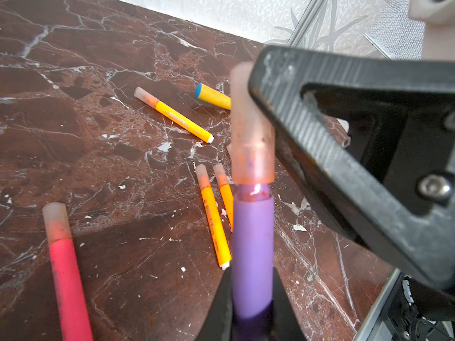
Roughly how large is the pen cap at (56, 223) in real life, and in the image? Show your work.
Real size ≈ 3.4 cm
Edges: (52, 202), (59, 239)
Size in the image = √((59 - 52)² + (239 - 202)²) = 38 px
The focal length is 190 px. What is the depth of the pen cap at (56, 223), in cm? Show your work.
Depth = focal length · real size / size in the image = 190 · 3.4 / 38 = 17.0 cm
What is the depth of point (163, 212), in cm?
23.3
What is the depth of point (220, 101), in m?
0.36
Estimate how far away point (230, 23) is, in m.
0.61
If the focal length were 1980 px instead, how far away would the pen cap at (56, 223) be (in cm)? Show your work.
Depth = focal length · real size / size in the image = 1980 · 3.4 / 38 = 177.2 cm
